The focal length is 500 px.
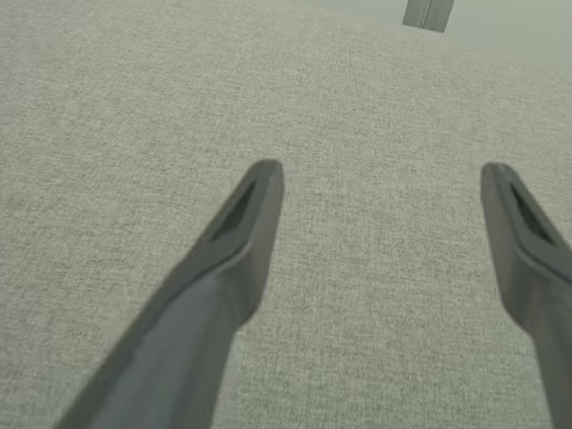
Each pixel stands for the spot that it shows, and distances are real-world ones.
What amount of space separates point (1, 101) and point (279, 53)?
17.6 centimetres

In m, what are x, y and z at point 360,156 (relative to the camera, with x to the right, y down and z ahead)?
(0.043, -0.033, 0.280)

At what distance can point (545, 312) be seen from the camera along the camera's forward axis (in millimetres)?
69

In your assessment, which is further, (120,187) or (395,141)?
(395,141)

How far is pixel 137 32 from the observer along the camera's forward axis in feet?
1.180

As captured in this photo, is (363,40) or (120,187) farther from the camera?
(363,40)

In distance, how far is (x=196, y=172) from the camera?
10.18 inches

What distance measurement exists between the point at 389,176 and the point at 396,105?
0.253 ft

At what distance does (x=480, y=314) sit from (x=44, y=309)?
0.579ft

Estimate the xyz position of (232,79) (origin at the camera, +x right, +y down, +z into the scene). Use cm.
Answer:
(-3.4, -8.8, 32.3)

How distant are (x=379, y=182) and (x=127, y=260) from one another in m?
0.129

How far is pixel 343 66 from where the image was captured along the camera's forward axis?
1.173 feet

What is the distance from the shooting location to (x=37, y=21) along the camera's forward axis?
361mm

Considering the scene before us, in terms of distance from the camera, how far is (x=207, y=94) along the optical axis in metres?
0.307

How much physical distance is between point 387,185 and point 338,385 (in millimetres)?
112

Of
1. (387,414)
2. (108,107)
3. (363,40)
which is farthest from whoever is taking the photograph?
(363,40)

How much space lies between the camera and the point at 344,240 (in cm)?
23.7

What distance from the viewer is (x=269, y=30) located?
1.287 ft

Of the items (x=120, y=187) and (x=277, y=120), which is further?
(x=277, y=120)

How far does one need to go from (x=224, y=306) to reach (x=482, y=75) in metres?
0.367

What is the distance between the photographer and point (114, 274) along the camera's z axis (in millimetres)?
216

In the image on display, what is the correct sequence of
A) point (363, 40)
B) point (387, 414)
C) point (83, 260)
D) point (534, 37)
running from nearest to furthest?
point (387, 414) → point (83, 260) → point (363, 40) → point (534, 37)

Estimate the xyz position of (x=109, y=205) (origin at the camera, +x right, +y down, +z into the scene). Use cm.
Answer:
(-7.8, -0.5, 24.0)
